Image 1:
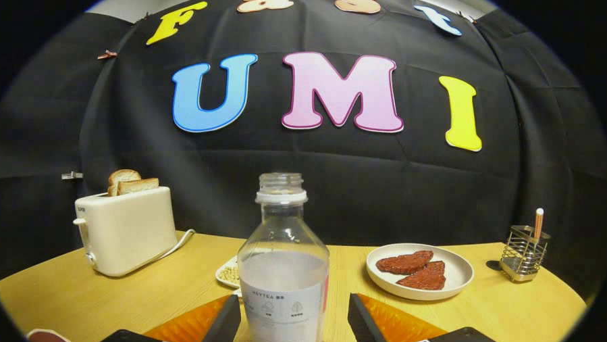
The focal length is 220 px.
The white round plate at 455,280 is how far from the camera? 255mm.
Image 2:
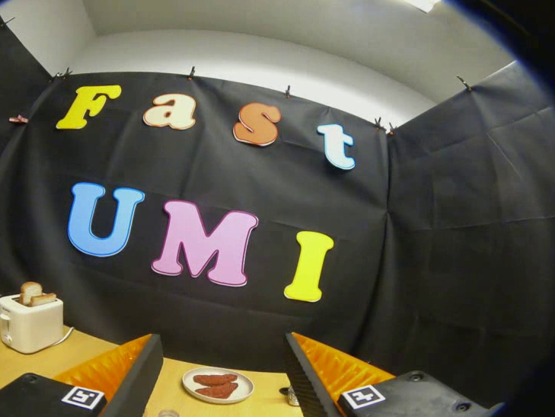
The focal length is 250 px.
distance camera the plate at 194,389 438mm.
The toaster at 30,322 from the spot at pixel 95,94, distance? 1215mm.
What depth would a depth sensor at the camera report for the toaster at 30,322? 317mm.
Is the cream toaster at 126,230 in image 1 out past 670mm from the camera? No.
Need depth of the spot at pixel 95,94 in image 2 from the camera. 895mm.
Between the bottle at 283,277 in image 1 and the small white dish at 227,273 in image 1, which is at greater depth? The small white dish.
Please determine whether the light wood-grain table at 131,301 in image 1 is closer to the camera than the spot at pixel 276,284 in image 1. No.
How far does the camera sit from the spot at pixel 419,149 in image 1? 568mm.
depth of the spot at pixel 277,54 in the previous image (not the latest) 615mm.
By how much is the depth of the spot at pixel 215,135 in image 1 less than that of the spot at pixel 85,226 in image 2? 101mm.
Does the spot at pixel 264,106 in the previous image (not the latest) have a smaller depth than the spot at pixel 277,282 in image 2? Yes.
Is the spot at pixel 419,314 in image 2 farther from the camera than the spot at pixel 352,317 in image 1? Yes.
